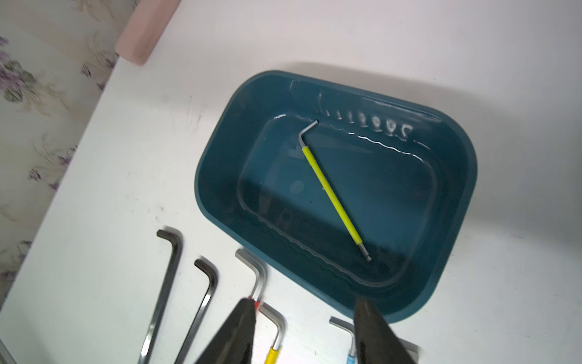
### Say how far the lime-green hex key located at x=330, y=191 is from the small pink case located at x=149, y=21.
About 485 mm.

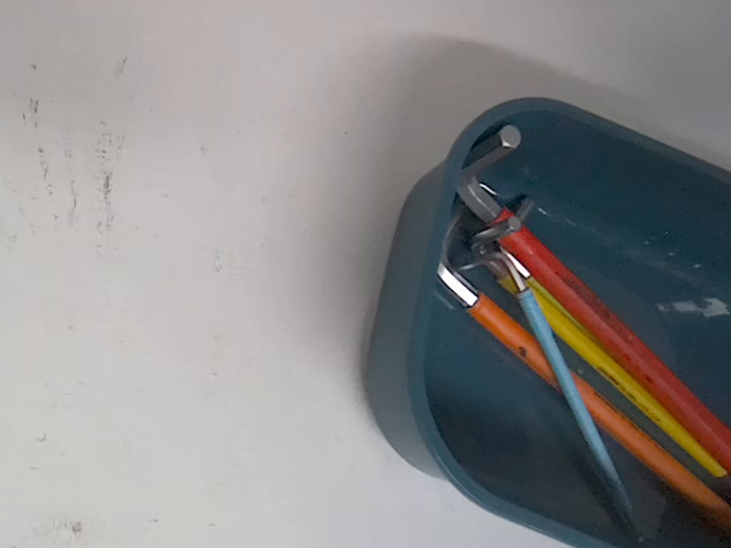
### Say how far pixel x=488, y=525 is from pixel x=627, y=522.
About 67 mm.

